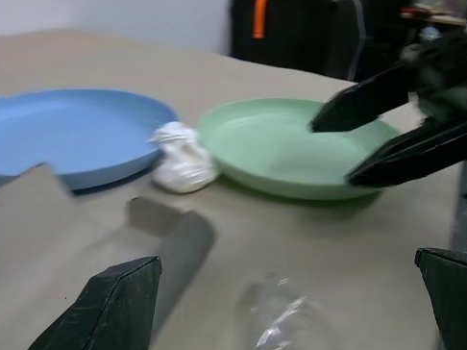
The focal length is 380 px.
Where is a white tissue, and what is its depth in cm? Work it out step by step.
Pixel: (187, 169)
Opposite edges: (153, 176), (200, 145)
Size in pixels = √((200 − 153)² + (176 − 145)²) = 56 px
Actual size ≈ 4.5 cm
Distance = focal length × actual size / size in pixels = 380 × 4.5 / 56 = 30.5 cm
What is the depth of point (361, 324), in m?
0.201
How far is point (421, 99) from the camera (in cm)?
23.8
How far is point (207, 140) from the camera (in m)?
0.354
